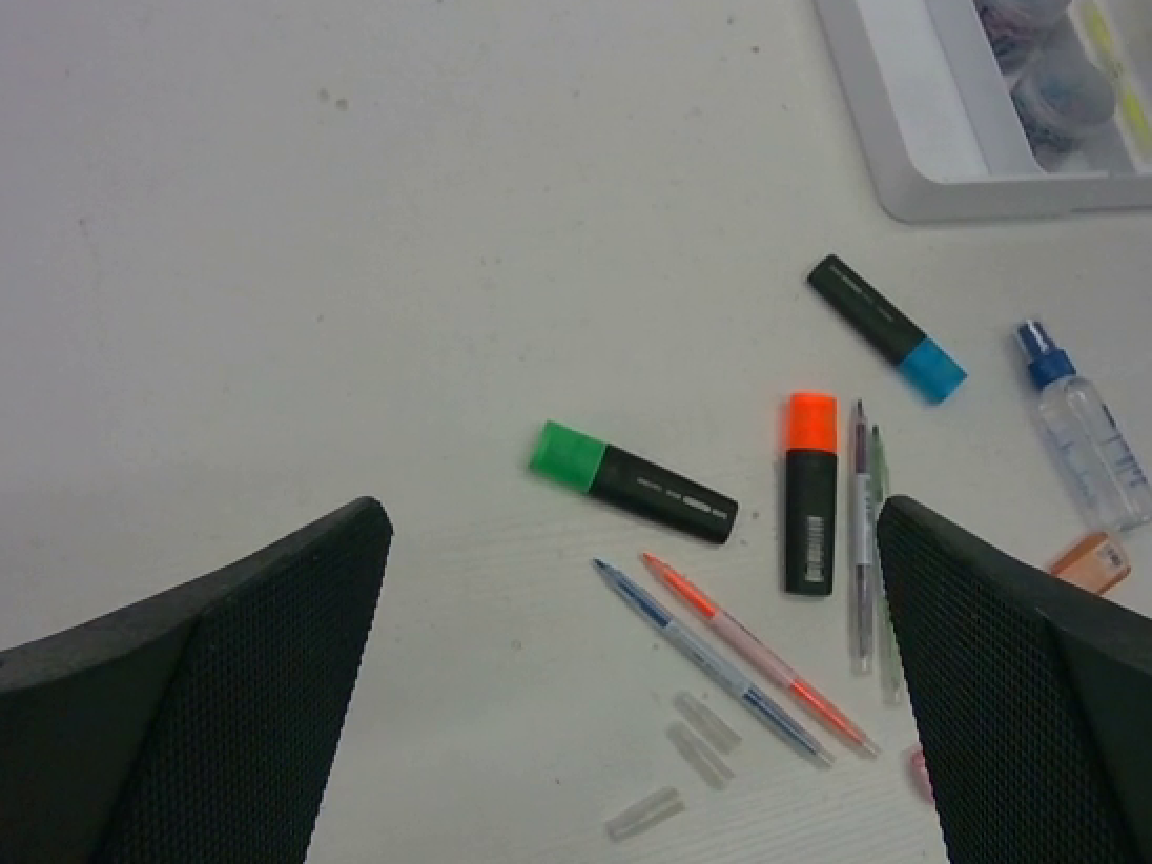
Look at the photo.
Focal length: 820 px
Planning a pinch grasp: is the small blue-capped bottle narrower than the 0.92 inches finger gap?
No.
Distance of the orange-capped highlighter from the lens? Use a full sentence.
From the viewpoint of this photo, the orange-capped highlighter is 16.9 inches away.
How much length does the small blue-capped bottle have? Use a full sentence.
The span of the small blue-capped bottle along its longest direction is 5.0 inches.
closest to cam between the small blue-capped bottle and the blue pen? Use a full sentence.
Comparing the small blue-capped bottle and the blue pen, the smaller distance from the camera belongs to the blue pen.
